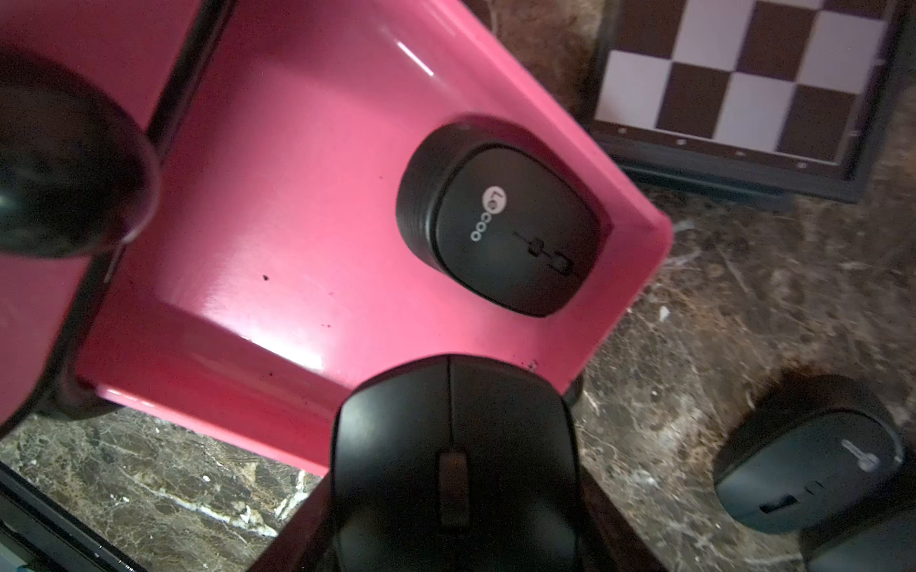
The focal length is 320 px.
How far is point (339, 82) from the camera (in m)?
0.13
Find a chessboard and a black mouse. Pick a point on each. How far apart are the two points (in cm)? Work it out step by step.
Chessboard: pixel (745, 80), depth ≈ 14.4 cm
Black mouse: pixel (501, 444), depth ≈ 6.6 cm
Difference in the image plane ≈ 17.0 cm
Depth difference = 14.4 − 6.6 = 7.8 cm
Distance = √(difference in the image plane² + depth difference²) = √(17.0² + 7.8²) = 18.7 cm
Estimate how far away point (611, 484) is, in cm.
21.3
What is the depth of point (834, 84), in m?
0.14
